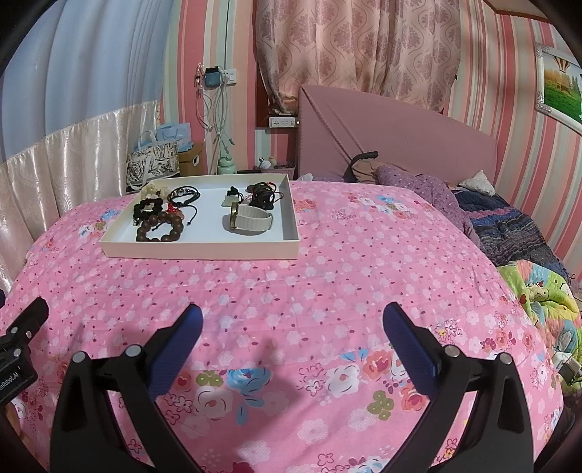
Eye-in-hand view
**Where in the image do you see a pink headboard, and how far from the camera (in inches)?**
393,134, 45.7 inches

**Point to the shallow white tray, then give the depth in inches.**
200,251, 11.4 inches

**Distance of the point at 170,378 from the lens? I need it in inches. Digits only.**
2.4

